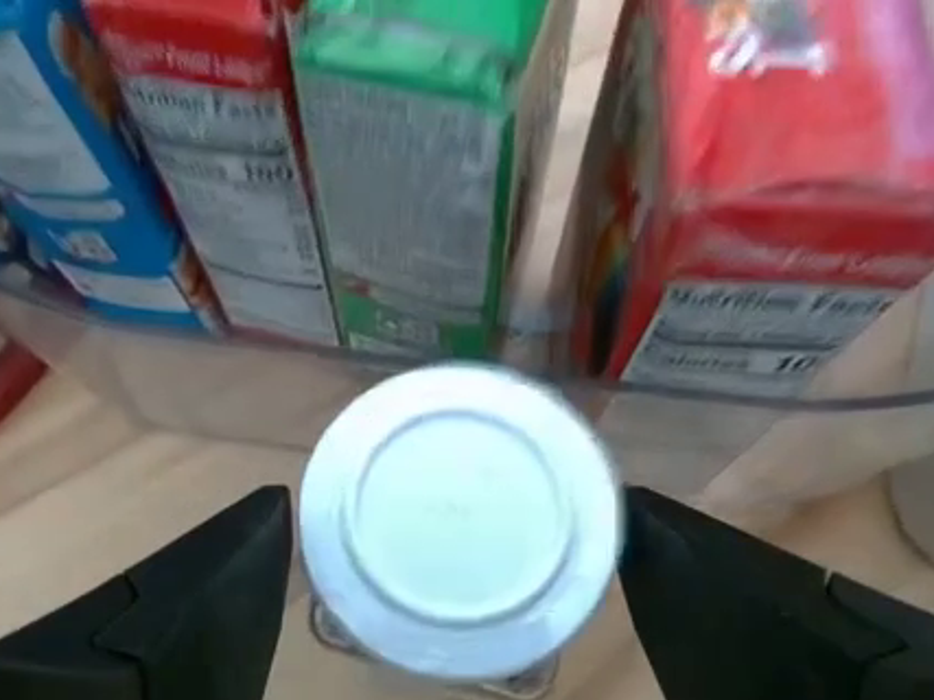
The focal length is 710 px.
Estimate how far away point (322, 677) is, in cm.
19.0
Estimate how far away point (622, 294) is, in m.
0.13
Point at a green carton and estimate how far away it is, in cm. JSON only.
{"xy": [427, 75], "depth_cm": 11.0}
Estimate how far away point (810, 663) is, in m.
0.06
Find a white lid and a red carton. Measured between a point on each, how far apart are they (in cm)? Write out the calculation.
White lid: at (462, 526), depth ≈ 9.7 cm
Red carton: at (816, 193), depth ≈ 9.7 cm
Offset in the image plane ≈ 6.7 cm
Depth offset = 9.7 - 9.7 = 0.0 cm
Straight-line distance = sqrt(offset in the image plane^2 + depth offset^2) = sqrt(6.7^2 + 0.0^2) = 6.7 cm
